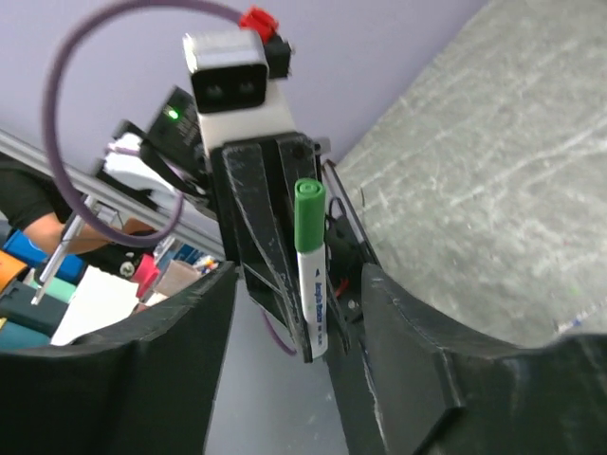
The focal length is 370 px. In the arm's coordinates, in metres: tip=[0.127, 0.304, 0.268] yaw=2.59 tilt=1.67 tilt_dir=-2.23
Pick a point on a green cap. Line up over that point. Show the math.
Green cap: pixel (310, 191)
Going straight down, the gripper lands at: (574, 433)
Offset right in the image ≈ 0.025 m (as if seen from straight overhead; perspective puts the point's pixel left of the landing spot)
Offset up in the image ≈ 0.014 m
Image right, in the arm's axes = (cos(yaw), sin(yaw)) = (cos(2.59), sin(2.59)) = (-0.852, 0.524)
Image up, in the arm's axes = (-sin(yaw), cos(yaw)) = (-0.524, -0.852)
Move = offset right * image right + offset up * image up = 0.025 * (-0.852, 0.524) + 0.014 * (-0.524, -0.852) = (-0.029, 0.001) m
Goal = tip + move = (0.127, 0.304) + (-0.029, 0.001) = (0.098, 0.305) m
Length of the move = sqrt((-0.029)^2 + 0.001^2) = 0.029 m
Lined up before moving (within 0.02 m)? 0.029 >= 0.02, so no
